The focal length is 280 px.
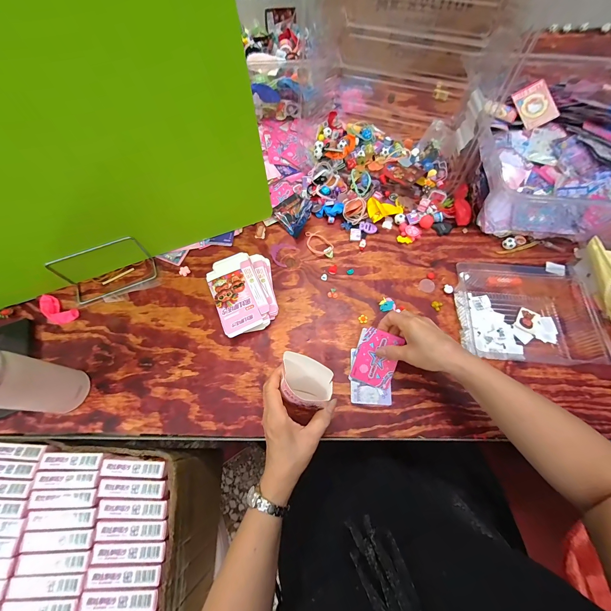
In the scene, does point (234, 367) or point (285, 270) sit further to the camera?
point (285, 270)

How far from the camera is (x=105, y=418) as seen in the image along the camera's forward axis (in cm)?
44.4

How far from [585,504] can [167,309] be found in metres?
0.630

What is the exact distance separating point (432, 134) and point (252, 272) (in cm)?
49.9

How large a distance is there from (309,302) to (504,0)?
2.007 feet

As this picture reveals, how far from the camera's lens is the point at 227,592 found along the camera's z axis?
28.7 cm

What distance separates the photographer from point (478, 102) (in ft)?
1.663

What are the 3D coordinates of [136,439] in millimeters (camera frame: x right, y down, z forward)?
(-259, 206, 433)

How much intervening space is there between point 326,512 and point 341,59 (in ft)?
2.871

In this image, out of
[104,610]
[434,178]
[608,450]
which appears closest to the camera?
[608,450]

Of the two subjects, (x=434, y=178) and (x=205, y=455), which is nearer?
(x=205, y=455)

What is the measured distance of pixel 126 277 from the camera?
550 mm

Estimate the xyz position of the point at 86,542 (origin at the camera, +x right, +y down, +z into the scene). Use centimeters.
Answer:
(-28.5, 30.9, 36.7)

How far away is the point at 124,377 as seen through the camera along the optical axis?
0.471 m

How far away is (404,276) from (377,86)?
1.975 ft

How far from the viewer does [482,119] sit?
51.8cm

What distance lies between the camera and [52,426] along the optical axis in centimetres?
44.3

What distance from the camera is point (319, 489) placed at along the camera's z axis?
46.3 centimetres

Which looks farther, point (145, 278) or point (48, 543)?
point (145, 278)

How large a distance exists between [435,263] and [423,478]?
37.4 cm

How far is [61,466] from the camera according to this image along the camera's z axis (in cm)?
40.3

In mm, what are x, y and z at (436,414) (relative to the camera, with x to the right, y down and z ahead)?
(203, 168, 435)

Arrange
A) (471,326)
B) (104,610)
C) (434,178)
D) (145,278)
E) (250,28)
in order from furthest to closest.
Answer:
(250,28), (434,178), (145,278), (471,326), (104,610)
